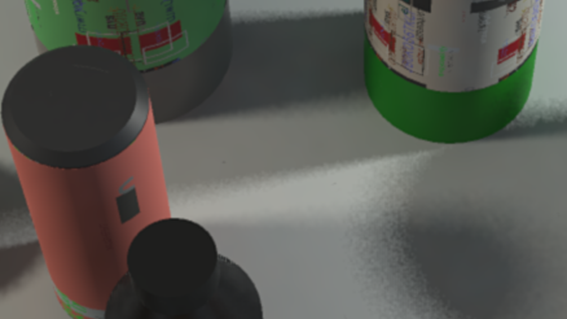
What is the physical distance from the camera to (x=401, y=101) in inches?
29.43

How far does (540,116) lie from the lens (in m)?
0.768

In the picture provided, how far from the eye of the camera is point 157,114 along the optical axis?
2.517 feet

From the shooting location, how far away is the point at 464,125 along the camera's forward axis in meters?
0.750

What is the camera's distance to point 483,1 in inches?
26.68

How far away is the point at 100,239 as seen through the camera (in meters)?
0.651
